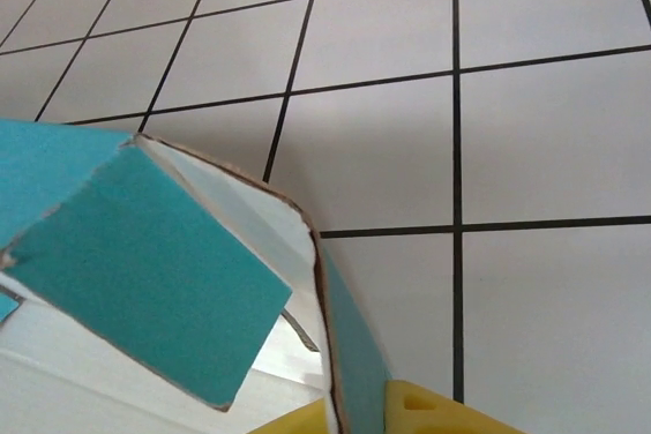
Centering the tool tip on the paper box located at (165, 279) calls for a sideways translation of 32 mm to the left.
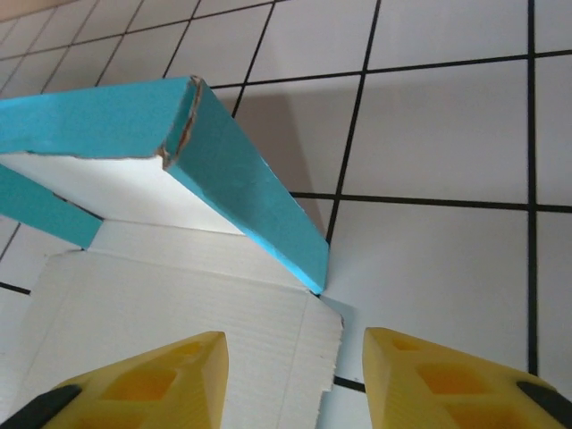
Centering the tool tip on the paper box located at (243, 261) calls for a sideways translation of 29 mm to the left.
